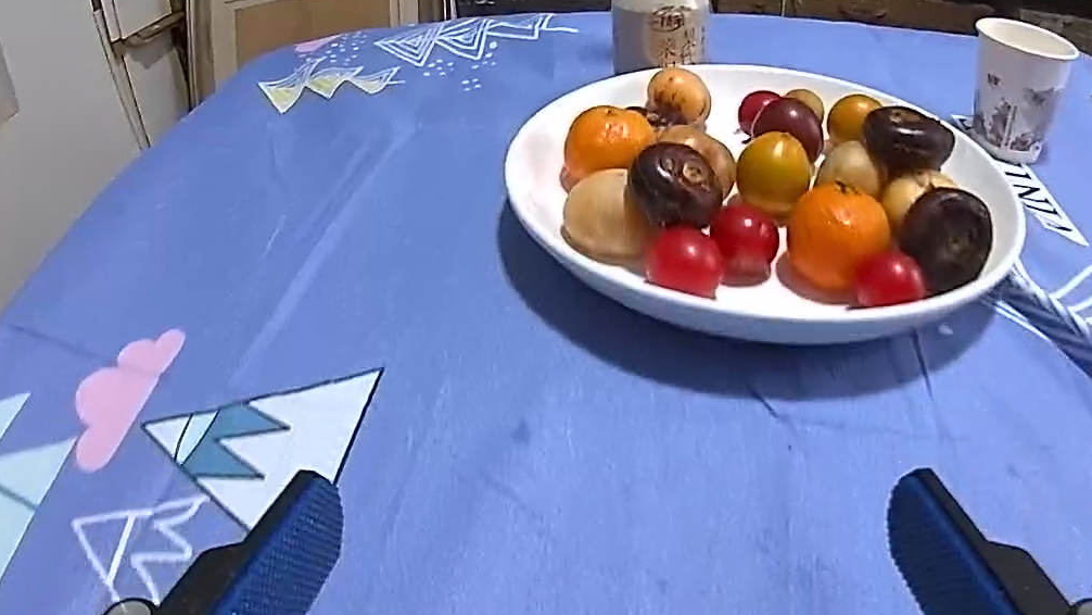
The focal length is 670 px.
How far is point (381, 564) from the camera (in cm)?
19.2
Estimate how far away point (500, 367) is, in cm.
26.0
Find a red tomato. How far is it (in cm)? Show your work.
Position in the image: (686, 260)
Opposite edges: (648, 250), (724, 269)
Size in pixels = √((724 - 648)² + (269 - 250)²) = 78 px
True size ≈ 3.1 cm
Distance = focal length × true size / size in pixels = 670 × 3.1 / 78 = 26.6 cm
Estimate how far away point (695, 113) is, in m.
0.383
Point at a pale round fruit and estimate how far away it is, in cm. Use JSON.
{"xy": [601, 221], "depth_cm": 28.4}
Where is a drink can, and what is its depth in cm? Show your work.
Position in the image: (656, 10)
Opposite edges: (612, 22), (707, 22)
Size in pixels = 707 - 612 = 95 px
True size ≈ 6.1 cm
Distance = focal length × true size / size in pixels = 670 × 6.1 / 95 = 43.0 cm
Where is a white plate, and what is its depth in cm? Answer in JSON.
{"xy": [752, 314], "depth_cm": 22.1}
